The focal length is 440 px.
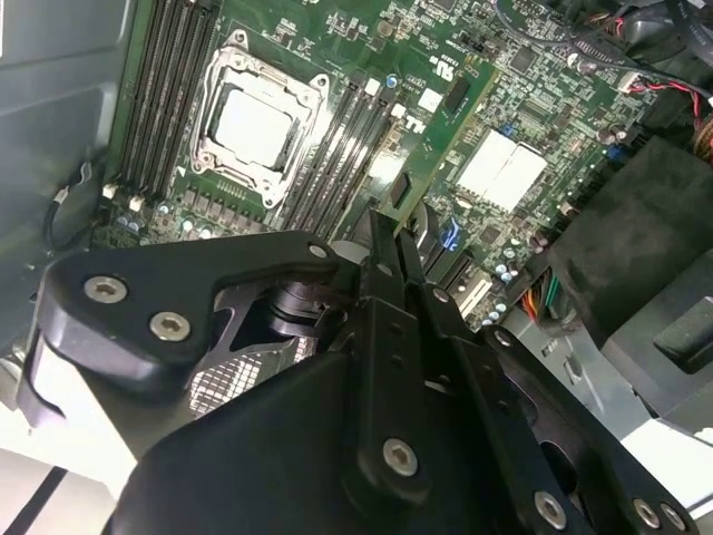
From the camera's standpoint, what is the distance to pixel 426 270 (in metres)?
0.334

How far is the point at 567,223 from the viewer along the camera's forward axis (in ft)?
1.020

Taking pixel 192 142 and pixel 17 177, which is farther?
pixel 192 142

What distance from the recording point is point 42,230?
0.285 metres

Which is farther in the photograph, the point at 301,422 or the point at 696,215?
the point at 696,215

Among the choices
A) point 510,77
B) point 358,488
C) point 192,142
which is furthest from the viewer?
point 192,142

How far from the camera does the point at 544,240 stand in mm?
309

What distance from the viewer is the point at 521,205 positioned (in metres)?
0.310

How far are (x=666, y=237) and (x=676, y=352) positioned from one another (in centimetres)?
5.5

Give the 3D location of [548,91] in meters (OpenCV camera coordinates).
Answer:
(0.119, -0.106, 0.270)

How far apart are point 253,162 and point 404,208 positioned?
169mm

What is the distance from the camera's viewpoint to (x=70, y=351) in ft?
0.227

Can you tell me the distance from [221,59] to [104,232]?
0.573 ft

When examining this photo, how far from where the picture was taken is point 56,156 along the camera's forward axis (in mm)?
265

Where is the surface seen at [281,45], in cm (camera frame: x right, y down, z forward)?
(-4.5, -13.4, 26.9)

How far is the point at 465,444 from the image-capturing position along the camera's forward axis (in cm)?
8.2

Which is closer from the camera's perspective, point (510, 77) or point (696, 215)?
point (696, 215)

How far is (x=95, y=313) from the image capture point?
0.224 ft

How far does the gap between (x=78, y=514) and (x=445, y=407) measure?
2070mm

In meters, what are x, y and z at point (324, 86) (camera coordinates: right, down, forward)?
(-0.019, -0.112, 0.278)

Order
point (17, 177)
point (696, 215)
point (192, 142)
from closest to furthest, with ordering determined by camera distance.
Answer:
1. point (696, 215)
2. point (17, 177)
3. point (192, 142)

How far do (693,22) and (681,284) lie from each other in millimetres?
110
